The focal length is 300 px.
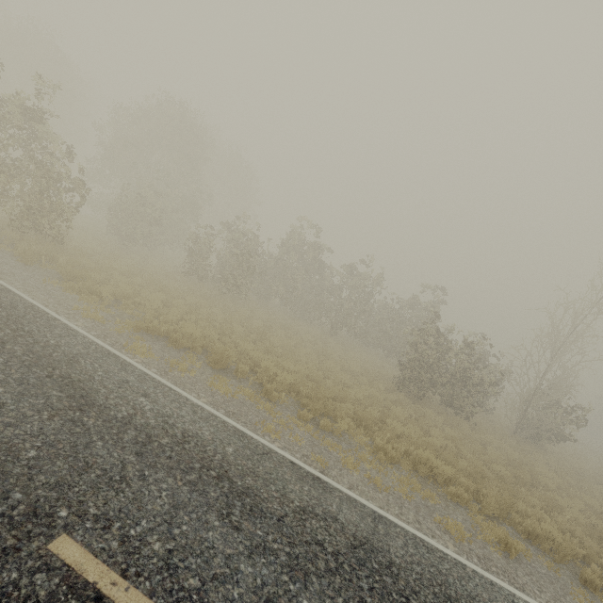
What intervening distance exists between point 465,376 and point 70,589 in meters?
16.9

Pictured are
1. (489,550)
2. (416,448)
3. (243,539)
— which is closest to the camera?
(243,539)

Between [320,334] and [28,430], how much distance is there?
64.6 feet

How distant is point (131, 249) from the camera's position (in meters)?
21.0

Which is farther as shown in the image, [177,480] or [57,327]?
[57,327]

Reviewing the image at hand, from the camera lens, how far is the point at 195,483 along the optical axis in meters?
4.35

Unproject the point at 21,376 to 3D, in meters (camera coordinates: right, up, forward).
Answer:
(-4.47, -1.20, 4.81)

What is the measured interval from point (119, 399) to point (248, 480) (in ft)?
8.92

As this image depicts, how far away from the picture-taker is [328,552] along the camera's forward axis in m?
4.27

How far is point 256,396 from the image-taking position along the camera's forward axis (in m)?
8.28

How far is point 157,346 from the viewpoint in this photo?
872cm

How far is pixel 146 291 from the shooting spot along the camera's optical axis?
1329 centimetres

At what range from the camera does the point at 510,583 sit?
5.71m

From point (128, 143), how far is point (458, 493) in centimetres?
2808

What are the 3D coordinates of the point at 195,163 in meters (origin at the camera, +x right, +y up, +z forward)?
(-9.46, 12.33, 26.92)

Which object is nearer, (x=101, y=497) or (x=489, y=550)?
(x=101, y=497)

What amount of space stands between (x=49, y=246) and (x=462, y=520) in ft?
51.5

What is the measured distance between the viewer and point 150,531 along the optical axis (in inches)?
135

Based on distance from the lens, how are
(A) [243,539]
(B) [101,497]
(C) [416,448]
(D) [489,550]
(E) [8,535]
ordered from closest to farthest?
(E) [8,535], (B) [101,497], (A) [243,539], (D) [489,550], (C) [416,448]

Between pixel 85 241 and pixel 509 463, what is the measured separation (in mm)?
23663

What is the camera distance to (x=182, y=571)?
3180 millimetres

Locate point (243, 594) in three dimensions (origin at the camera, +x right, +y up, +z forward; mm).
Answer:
(-622, -3142, 3238)

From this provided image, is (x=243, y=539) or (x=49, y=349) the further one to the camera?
(x=49, y=349)
